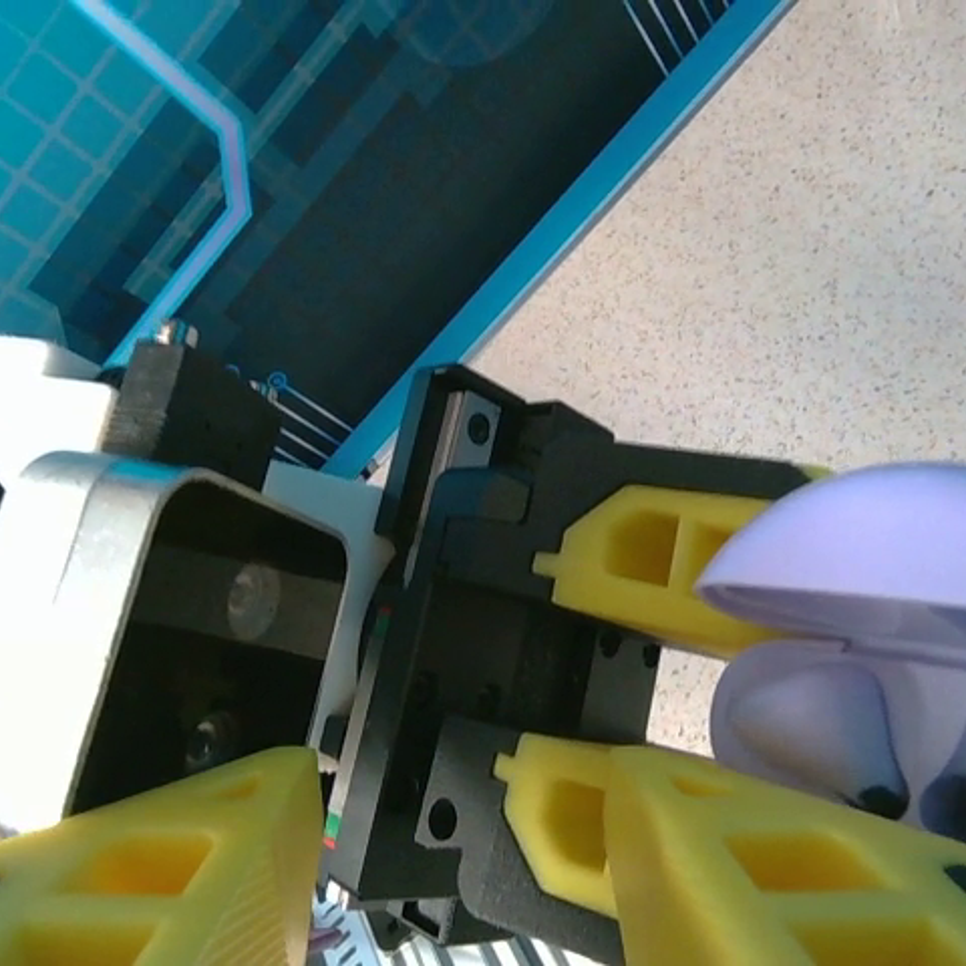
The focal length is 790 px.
1. The case seen at (918, 695) is on the left or the right of the end effector? Return JSON.
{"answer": "right"}
2. How much higher or lower than the tool line is the case seen at (918, 695), as seen by the wrist camera? Give it in m. Return JSON. Count up as positive.
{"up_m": 0.016}
